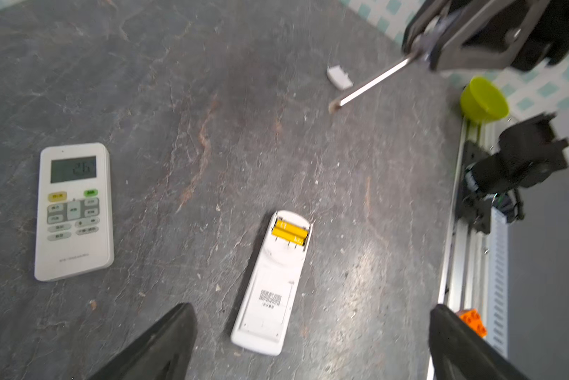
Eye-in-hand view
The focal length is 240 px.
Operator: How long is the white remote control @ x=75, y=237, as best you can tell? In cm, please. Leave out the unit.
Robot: 13.1
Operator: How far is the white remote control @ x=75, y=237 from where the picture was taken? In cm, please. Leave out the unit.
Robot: 23.0
